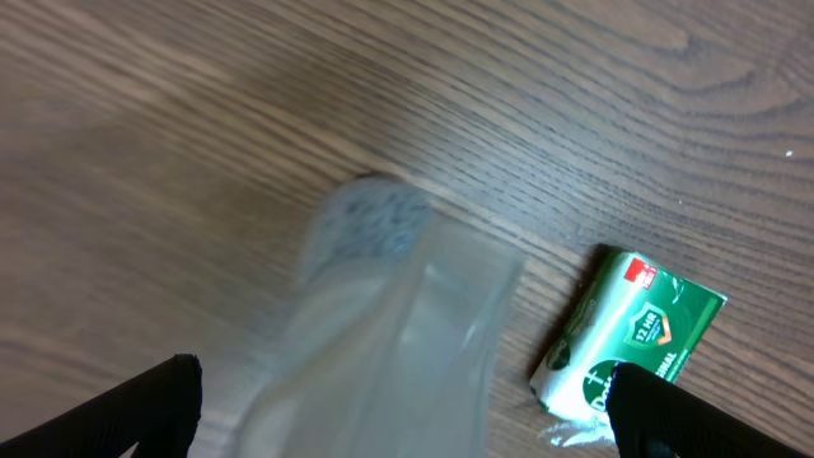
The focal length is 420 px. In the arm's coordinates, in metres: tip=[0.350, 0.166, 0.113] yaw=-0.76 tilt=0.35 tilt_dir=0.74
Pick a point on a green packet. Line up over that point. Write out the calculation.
Green packet: at (645, 312)
Going straight down, the gripper lands at: (401, 269)
Offset right in the picture ~ 0.114 m
Offset up in the picture ~ -0.013 m
Picture right, in the arm's axes = (cos(yaw), sin(yaw)) = (cos(-0.76), sin(-0.76)) = (0.725, -0.689)
Picture up, in the arm's axes = (-sin(yaw), cos(yaw)) = (0.689, 0.725)
Move = offset right * picture right + offset up * picture up = 0.114 * (0.725, -0.689) + (-0.013) * (0.689, 0.725) = (0.074, -0.088) m
New position = tip + move = (0.350, 0.166) + (0.074, -0.088) = (0.424, 0.078) m
Length of the move = sqrt(0.074**2 + (-0.088)**2) = 0.115 m
Lined up already (within 0.02 m)? 0.115 >= 0.02, so no
